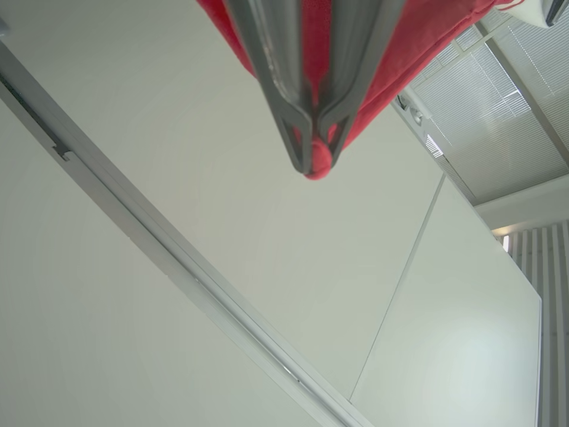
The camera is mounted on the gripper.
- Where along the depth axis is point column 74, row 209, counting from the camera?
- 0.523 meters.
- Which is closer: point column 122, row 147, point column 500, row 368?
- Point column 122, row 147.
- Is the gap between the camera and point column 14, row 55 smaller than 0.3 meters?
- No.
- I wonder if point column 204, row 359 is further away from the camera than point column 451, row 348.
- No.
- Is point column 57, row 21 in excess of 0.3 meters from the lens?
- Yes.
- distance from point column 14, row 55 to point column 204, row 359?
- 0.637 meters.
